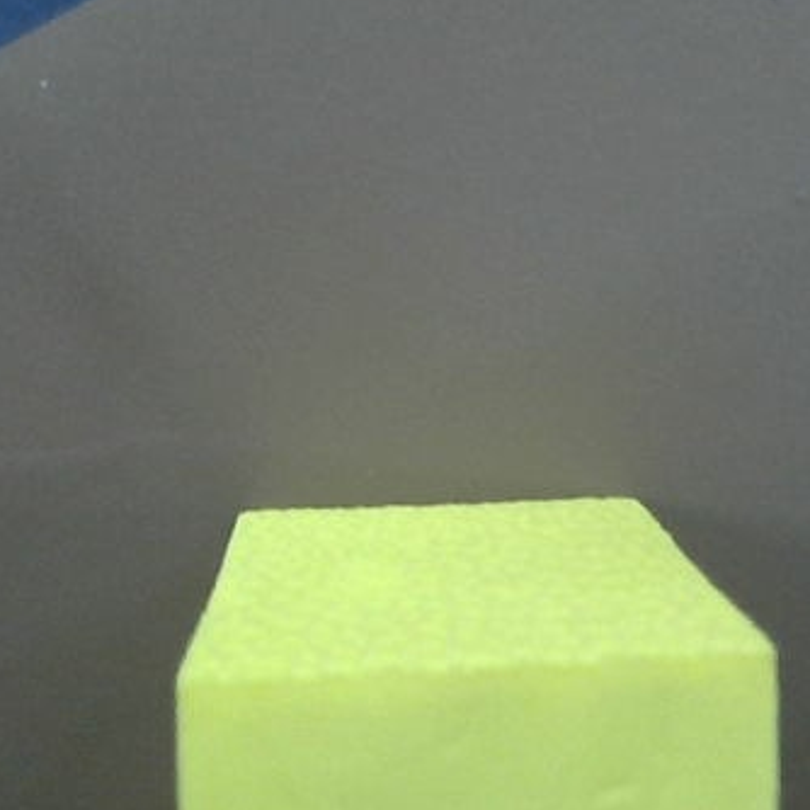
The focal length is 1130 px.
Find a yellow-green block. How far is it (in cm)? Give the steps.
Pixel: (466, 665)
Endpoints: (183, 666), (774, 666)
Apparent span = 774 - 183 = 591 px
Physical span ~ 5.6 cm
Depth = focal length * physical span / apparent span = 1130 * 5.6 / 591 = 10.7 cm
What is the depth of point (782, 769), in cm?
17.6
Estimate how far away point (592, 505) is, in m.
0.169
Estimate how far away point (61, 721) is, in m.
0.166
